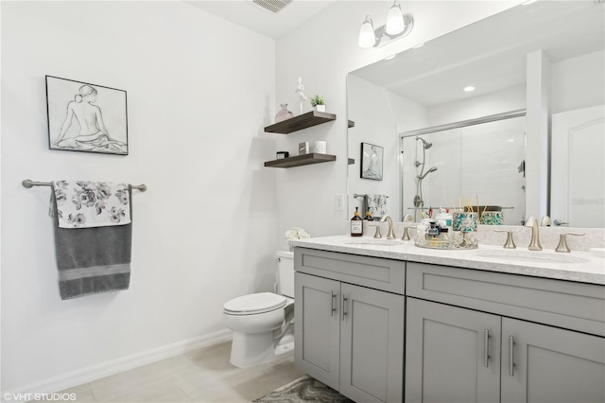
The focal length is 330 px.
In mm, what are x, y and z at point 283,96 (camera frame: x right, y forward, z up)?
(-174, 2928, 945)

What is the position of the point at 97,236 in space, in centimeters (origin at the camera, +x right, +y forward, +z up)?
(-127, 203, -22)

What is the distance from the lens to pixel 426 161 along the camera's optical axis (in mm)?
1957

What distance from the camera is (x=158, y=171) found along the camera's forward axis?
2.35m

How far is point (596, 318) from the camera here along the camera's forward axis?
957 mm

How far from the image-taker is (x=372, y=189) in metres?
2.24

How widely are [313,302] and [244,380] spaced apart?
707mm

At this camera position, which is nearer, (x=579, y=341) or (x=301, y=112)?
(x=579, y=341)

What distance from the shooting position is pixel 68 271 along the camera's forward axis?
1910mm

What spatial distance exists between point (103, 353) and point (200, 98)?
1901mm

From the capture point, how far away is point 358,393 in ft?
5.21

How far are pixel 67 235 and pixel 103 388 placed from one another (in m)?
0.94

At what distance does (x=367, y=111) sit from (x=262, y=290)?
177 cm

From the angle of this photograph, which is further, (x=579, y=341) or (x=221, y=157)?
(x=221, y=157)

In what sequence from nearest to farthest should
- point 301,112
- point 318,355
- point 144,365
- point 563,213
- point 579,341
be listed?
point 579,341 < point 563,213 < point 318,355 < point 144,365 < point 301,112

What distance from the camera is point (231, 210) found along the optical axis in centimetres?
273

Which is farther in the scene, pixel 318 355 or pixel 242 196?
pixel 242 196

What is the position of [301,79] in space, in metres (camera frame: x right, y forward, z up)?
(-0.01, 2.71, 1.01)

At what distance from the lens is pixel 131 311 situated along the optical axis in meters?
2.21

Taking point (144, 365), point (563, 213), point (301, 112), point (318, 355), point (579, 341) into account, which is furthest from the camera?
point (301, 112)

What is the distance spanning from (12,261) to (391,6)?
2.70 m

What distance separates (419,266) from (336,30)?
1931 mm

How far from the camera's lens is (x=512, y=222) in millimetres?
1614
